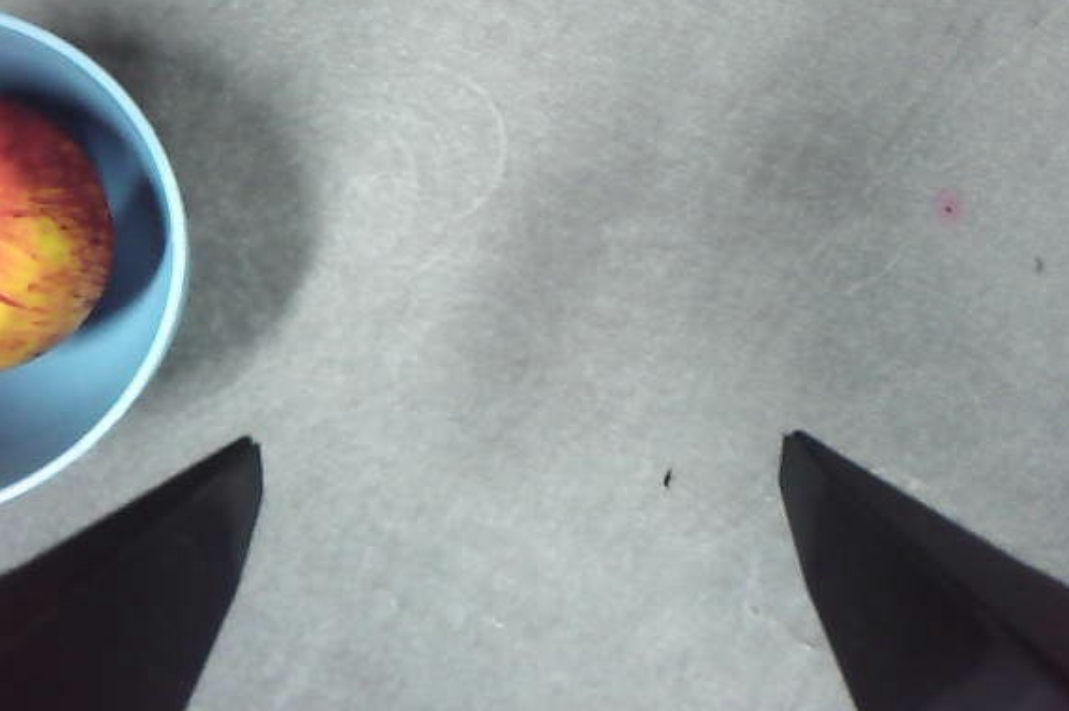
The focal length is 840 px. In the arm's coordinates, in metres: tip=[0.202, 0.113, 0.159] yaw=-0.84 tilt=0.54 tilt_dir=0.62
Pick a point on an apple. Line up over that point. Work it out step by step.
Apple: at (10, 219)
Going straight down, the gripper lands at: (489, 429)
Gap right in the image ≈ -0.111 m
Gap up in the image ≈ 0.047 m
Image right, in the arm's axes = (cos(yaw), sin(yaw)) = (cos(-0.84), sin(-0.84)) = (0.667, -0.745)
Image up, in the arm's axes = (-sin(yaw), cos(yaw)) = (0.745, 0.667)
Move = gap right · image right + gap up · image up = -0.111 · (0.667, -0.745) + 0.047 · (0.745, 0.667) = (-0.039, 0.114) m
New position = tip + move = (0.202, 0.113) + (-0.039, 0.114) = (0.163, 0.227) m
Length of the move = √((-0.039)² + 0.114²) = 0.120 m
Lined up before moving (within 0.02 m)? 0.120 ≥ 0.02, so no
